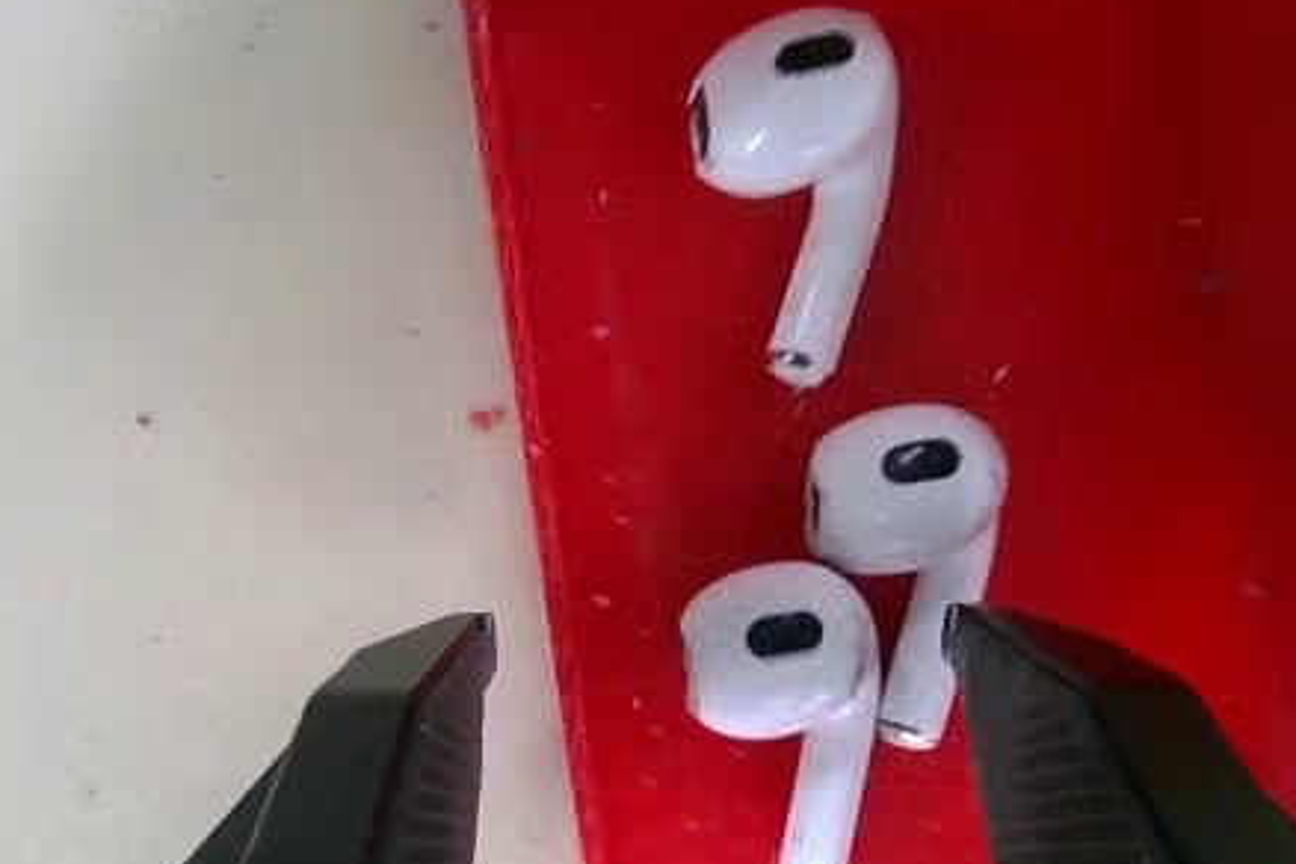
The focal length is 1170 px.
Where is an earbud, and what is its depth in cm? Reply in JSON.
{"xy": [794, 102], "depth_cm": 10.8}
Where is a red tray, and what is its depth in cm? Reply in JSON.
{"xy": [1190, 244], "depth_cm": 12.1}
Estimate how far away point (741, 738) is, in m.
0.12
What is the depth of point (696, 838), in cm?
12.4
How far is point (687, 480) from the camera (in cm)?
12.3
